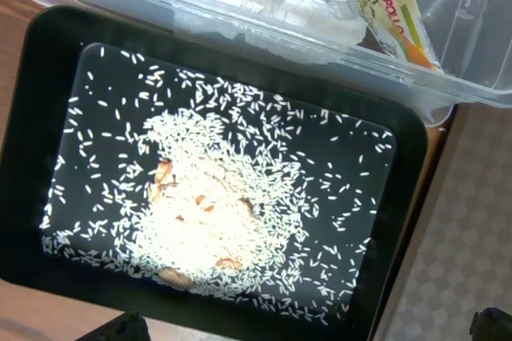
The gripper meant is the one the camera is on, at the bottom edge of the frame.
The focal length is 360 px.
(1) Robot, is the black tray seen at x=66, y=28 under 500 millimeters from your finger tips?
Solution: yep
